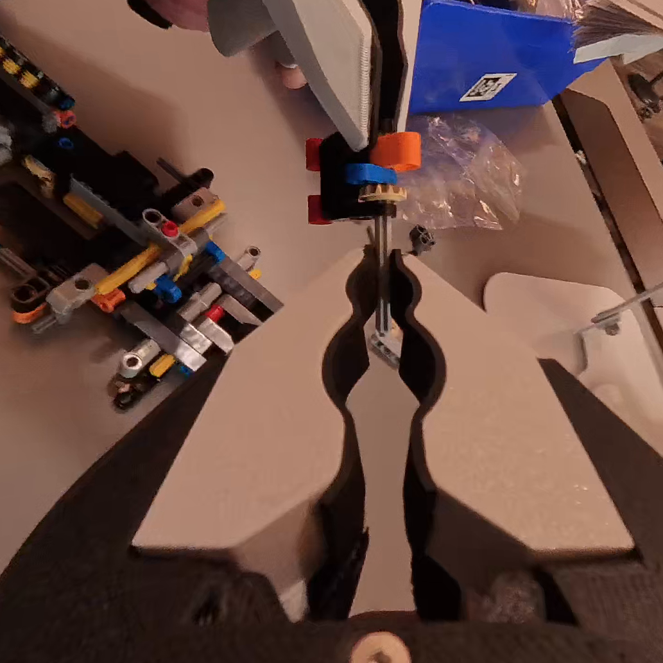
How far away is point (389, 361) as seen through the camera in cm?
27.4

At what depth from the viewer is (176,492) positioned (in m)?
0.07

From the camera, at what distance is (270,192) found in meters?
0.28

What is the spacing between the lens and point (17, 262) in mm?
198

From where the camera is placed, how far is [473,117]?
1.325ft

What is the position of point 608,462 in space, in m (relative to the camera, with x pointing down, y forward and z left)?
(0.019, 0.072, -0.041)

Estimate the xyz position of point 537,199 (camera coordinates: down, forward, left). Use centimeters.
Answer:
(-10.9, 40.4, -17.2)

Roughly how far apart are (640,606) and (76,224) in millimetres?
236

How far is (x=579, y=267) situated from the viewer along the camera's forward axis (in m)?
0.39

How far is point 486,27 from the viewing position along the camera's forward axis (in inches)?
11.09

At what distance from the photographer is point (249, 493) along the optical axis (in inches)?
2.86

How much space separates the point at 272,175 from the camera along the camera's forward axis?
289 millimetres

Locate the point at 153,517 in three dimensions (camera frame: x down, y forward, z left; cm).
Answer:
(2.4, 7.1, 2.2)

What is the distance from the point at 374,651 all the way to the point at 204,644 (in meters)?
0.02
